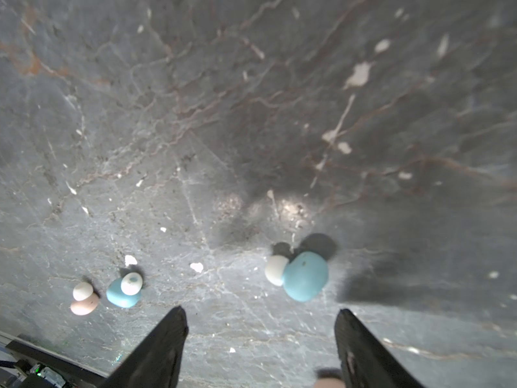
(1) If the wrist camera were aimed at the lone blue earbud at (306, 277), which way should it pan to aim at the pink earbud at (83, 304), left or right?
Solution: left
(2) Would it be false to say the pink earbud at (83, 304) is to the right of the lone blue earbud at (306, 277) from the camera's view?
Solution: yes
